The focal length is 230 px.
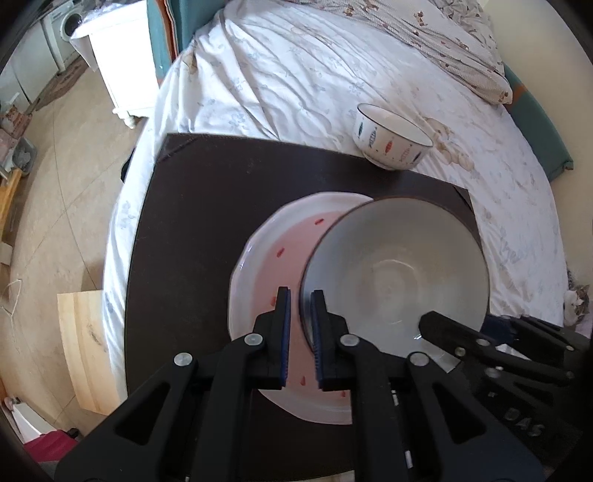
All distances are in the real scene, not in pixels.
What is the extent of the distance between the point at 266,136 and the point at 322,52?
293 millimetres

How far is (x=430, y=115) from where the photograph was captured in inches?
14.70

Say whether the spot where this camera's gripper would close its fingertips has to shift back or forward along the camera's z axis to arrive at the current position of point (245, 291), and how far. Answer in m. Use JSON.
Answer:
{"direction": "forward", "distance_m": 0.027}

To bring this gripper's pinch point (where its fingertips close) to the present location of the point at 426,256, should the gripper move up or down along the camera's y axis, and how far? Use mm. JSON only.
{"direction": "up", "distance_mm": 23}

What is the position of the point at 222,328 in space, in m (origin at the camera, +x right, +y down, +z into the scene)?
(-0.067, 0.079, 0.183)

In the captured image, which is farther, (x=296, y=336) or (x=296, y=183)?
(x=296, y=183)

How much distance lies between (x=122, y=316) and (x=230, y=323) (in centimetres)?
12.5

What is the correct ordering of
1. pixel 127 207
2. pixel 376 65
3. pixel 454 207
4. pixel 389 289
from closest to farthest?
pixel 389 289 < pixel 127 207 < pixel 454 207 < pixel 376 65

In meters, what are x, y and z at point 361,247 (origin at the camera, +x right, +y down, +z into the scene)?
(0.037, 0.005, 0.129)

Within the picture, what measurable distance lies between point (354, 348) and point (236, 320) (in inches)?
3.98

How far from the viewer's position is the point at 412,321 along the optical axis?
12.9 cm

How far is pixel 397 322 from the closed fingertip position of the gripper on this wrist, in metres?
0.068

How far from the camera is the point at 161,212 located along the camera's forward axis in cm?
20.1

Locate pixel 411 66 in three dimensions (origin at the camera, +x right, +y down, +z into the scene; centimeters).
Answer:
(32.5, -48.8, 45.2)

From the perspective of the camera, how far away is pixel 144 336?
16.2 centimetres

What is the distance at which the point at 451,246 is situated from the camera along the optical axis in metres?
0.116

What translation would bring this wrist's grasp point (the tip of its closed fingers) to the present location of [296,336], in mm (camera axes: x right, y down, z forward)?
(-1, 44, 41)

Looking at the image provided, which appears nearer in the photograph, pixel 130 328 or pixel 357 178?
pixel 130 328

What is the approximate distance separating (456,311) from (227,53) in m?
0.470

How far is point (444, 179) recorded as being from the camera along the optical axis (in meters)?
0.324

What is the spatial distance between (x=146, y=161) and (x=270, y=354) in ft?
0.845

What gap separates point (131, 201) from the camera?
201mm

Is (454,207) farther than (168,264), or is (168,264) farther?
(454,207)

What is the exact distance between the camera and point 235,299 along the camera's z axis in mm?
151

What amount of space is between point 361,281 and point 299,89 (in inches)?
12.28

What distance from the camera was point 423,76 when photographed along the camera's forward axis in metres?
0.447

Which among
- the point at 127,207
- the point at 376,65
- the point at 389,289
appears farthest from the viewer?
the point at 376,65
